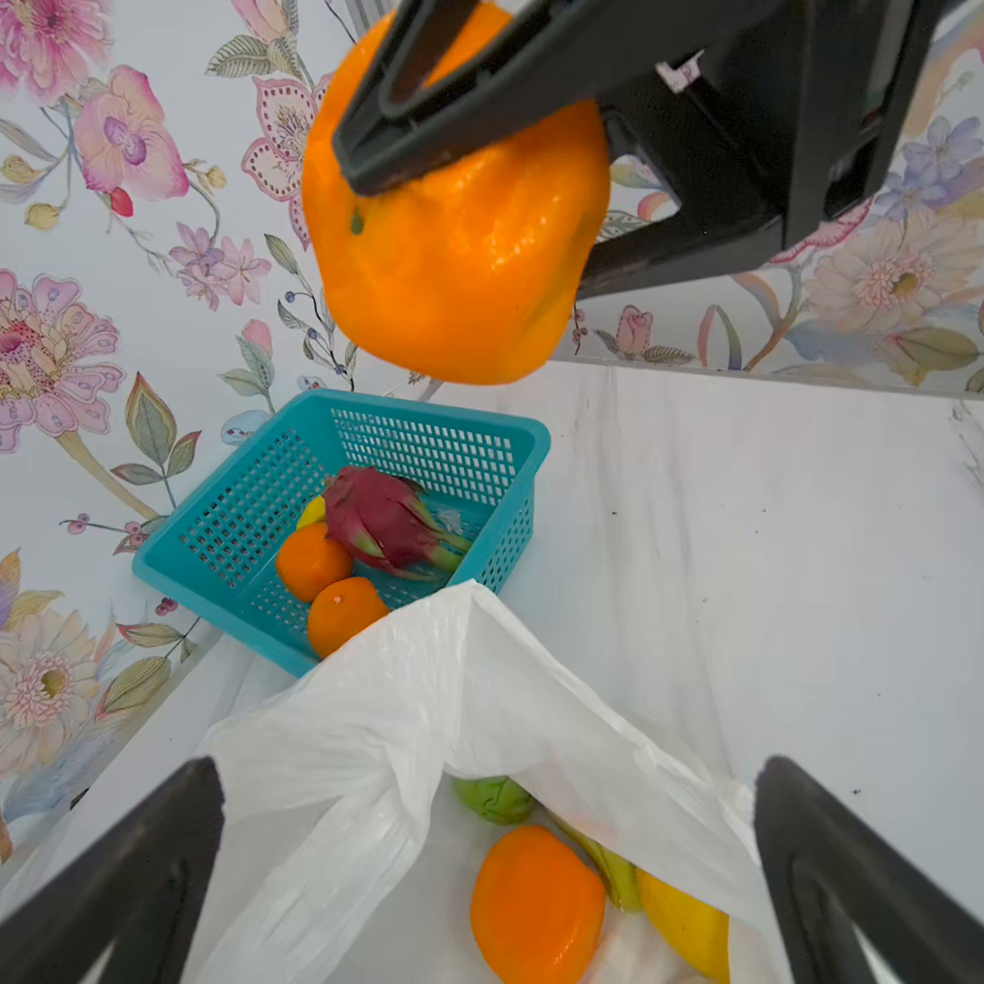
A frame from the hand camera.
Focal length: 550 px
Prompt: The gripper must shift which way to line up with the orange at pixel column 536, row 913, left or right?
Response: Right.

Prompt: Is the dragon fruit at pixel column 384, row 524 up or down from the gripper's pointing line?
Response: Down.

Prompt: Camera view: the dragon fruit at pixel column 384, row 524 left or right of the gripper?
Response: Left.

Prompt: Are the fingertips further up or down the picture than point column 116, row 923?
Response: Up.

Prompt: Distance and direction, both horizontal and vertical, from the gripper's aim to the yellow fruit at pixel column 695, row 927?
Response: Right by 9.9 cm, then down by 20.3 cm.

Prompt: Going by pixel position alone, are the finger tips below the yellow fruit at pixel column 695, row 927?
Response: No.

